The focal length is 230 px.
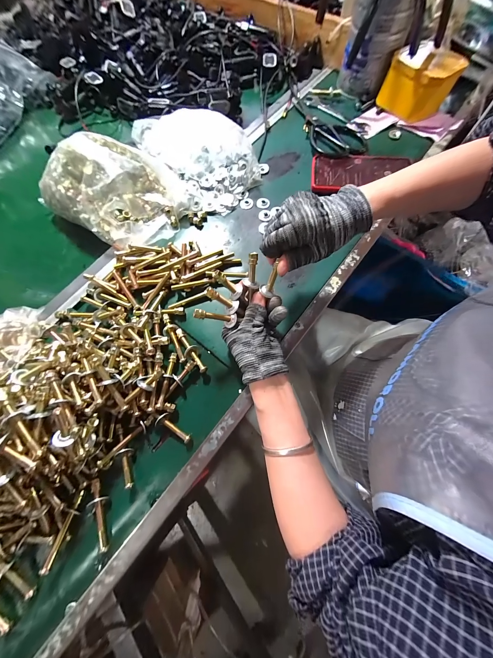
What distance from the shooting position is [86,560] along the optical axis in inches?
10.26

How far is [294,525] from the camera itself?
0.716ft

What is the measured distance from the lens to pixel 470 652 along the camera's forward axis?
0.352ft

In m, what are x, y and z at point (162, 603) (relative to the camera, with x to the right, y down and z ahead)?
(-0.249, 0.810, 0.679)

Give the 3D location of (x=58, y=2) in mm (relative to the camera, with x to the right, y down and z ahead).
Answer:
(-418, -724, 511)

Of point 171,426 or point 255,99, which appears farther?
point 255,99

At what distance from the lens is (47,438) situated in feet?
0.769

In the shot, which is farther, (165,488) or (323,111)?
(323,111)

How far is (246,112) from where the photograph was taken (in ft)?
1.582

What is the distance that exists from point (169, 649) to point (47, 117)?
1.342 m

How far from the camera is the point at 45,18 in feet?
1.766

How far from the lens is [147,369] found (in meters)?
0.299

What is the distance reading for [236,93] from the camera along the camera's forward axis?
0.419m

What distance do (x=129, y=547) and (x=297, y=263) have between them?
0.354 meters

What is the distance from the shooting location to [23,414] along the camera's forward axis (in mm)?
222

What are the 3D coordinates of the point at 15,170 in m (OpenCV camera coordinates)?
(-0.513, -0.351, 0.511)

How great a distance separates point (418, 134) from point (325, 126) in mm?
171

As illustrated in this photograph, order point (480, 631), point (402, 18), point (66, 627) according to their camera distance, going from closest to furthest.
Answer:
point (480, 631), point (66, 627), point (402, 18)

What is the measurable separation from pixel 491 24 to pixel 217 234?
2.945 ft

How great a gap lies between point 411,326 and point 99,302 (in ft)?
1.726

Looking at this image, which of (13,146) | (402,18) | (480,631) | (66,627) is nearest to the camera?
(480,631)

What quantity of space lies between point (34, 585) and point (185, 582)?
2.424ft

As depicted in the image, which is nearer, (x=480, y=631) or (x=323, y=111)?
(x=480, y=631)
